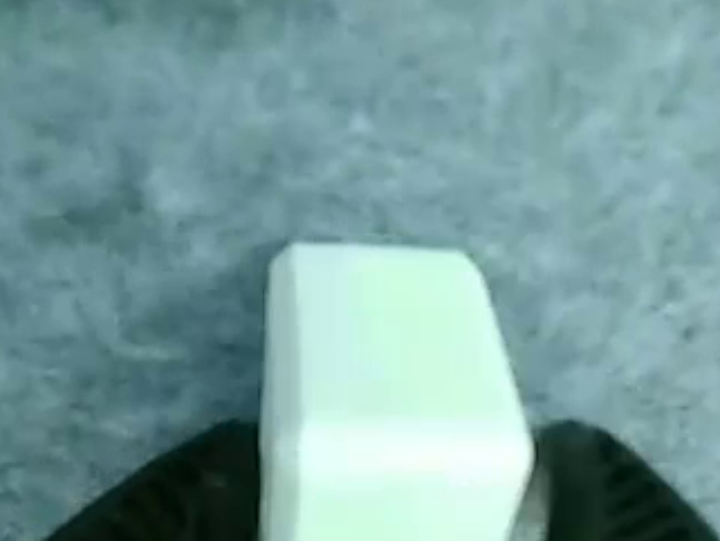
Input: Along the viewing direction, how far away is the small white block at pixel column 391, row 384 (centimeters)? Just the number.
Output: 9.0
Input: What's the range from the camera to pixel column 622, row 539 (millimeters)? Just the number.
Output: 100
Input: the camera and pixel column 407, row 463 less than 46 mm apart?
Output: no
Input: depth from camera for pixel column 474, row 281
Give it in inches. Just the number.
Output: 4.1
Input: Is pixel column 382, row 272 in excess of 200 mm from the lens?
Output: no
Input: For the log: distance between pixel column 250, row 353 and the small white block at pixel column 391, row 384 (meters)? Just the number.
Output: 0.022
